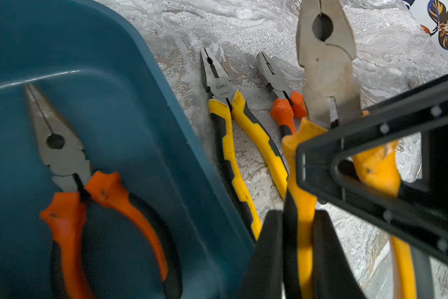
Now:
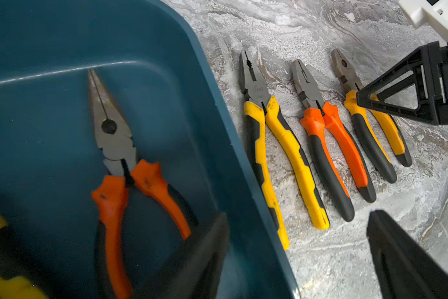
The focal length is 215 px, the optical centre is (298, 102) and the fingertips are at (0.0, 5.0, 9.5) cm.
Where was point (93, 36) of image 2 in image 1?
[26, 47]
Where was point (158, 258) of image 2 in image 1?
[125, 269]
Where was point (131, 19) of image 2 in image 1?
[67, 24]
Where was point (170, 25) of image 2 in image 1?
[112, 28]
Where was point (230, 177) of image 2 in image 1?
[193, 176]
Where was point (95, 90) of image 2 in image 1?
[35, 105]
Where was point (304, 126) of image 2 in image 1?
[273, 118]
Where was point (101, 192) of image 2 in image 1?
[51, 211]
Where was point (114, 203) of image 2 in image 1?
[68, 219]
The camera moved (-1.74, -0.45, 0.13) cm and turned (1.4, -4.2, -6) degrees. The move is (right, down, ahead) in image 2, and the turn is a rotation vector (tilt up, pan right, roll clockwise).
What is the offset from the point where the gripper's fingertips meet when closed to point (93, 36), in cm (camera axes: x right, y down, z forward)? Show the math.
In image 1: (26, 47)
Lens distortion: small
With the camera's turn undone = (26, 47) rotated by (-1.4, 4.2, 6) degrees = (71, 32)
Parallax in x = 71 − 93 = -22 px
Pixels from centre = 71 − 298 = -227 px
Depth = (focal length × move right − pixels from centre × move ahead) / parallax = (215 × (-1.74) − (-227) × 0.13) / (-22) = (-374.1 − (-29.51)) / (-22) = -344.59 / (-22) = 15.7 cm
Right of the camera ≈ -15.0 cm
Down from the camera ≈ -4.4 cm
From the fingertips = (right, down, depth) − fingertips = (-15.0, -4.4, 15.7) − (0.0, 5.0, 9.5) = (-15.0, -9.4, 6.2) cm
Would closing now pinch that exact spot? no
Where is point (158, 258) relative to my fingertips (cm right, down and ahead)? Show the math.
In image 1: (125, 269)
Lens distortion: small, but non-square pixels can throw off triangulation
Estimated depth ≈ 14.2 cm
Right of the camera ≈ -9.3 cm
Down from the camera ≈ 9.7 cm
From the fingertips = (right, down, depth) − fingertips = (-9.3, 9.7, 14.2) − (0.0, 5.0, 9.5) = (-9.3, 4.7, 4.7) cm
Would closing now pinch that exact spot? no
